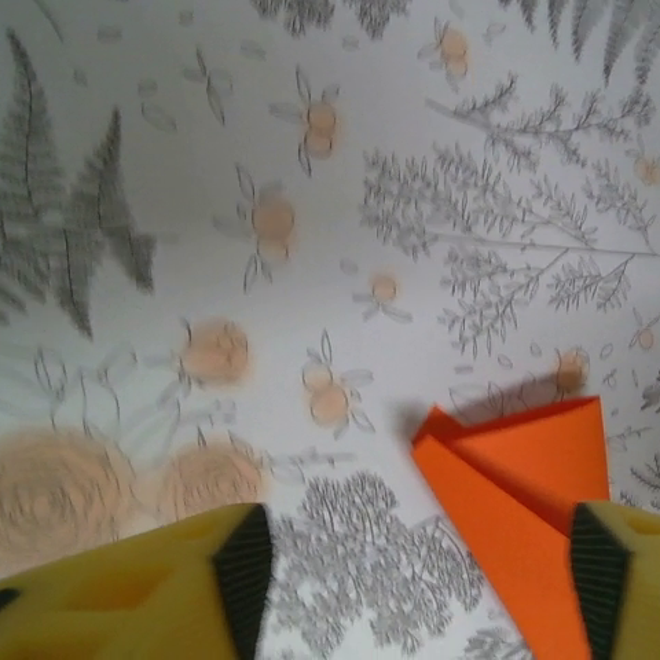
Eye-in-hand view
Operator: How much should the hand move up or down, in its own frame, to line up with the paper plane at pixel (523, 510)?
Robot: It's 6.7 centimetres down.
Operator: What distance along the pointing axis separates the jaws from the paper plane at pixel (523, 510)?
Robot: About 7.2 centimetres, forward only.
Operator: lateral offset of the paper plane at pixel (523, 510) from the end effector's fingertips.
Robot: Close to 3.7 centimetres right.
